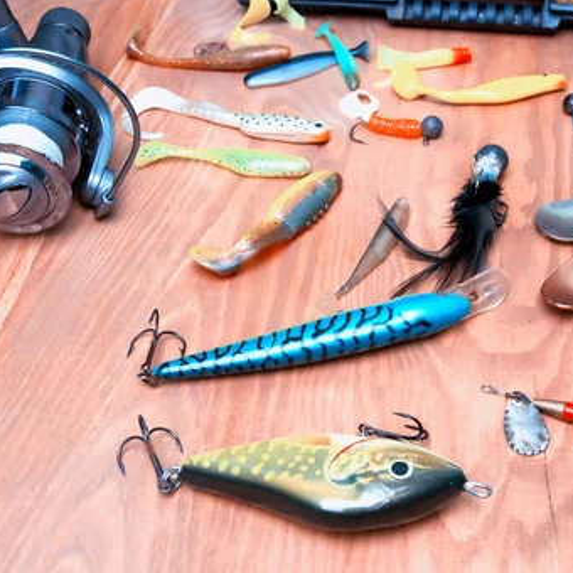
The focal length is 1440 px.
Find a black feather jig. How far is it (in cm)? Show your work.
Pixel: (465, 226)
Edges: (395, 297), (508, 154)
Span in pixels = √((508 − 395)² + (297 − 154)²) = 182 px
Actual span ≈ 7.9 cm
Distance from the camera = focal length × actual span ÷ span in pixels = 1440 × 7.9 ÷ 182 = 62.5 cm
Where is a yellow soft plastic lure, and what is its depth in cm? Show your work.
Pixel: (479, 91)
Edges: (393, 86), (563, 88)
Span in pixels = √((563 − 393)² + (88 − 86)²) = 170 px
Actual span ≈ 8.3 cm
Distance from the camera = focal length × actual span ÷ span in pixels = 1440 × 8.3 ÷ 170 = 70.3 cm
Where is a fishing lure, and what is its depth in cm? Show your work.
Pixel: (332, 334)
Edges: (137, 374), (508, 290)
Span in pixels = √((508 − 137)² + (374 − 290)²) = 380 px
Actual span ≈ 15.1 cm
Distance from the camera = focal length × actual span ÷ span in pixels = 1440 × 15.1 ÷ 380 = 57.2 cm
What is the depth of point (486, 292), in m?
0.602
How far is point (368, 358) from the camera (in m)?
0.583
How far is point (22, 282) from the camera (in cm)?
61.1
